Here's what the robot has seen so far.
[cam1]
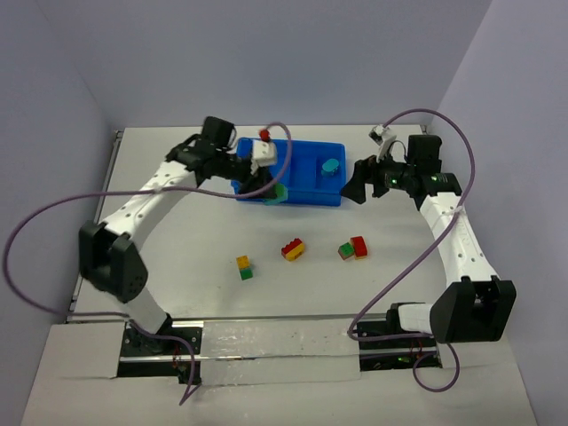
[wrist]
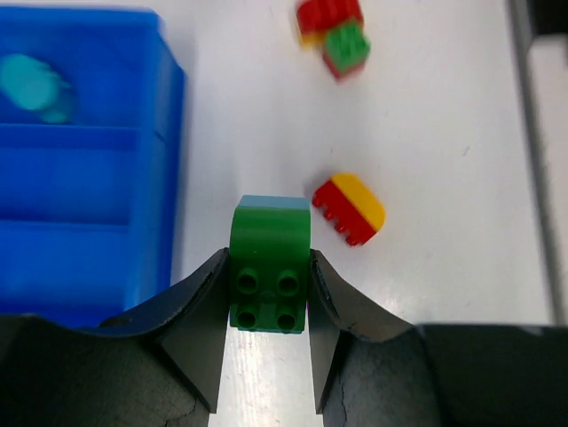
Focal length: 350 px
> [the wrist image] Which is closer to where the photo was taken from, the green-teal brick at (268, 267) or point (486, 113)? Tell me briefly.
Closer: the green-teal brick at (268, 267)
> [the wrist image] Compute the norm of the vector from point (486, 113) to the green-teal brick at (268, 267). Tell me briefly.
0.33 metres
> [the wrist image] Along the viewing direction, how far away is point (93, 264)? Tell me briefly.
Depth: 0.33 metres.
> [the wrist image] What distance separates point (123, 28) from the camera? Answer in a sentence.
That's 0.28 metres.
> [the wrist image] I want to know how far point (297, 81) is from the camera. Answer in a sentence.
Point (297, 81) sits about 0.35 metres away.
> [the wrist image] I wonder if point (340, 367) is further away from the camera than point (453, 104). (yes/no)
No
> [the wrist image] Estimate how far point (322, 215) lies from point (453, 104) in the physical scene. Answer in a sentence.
I get 0.18 metres.
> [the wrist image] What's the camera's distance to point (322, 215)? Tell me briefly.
Roughly 0.34 metres from the viewpoint.
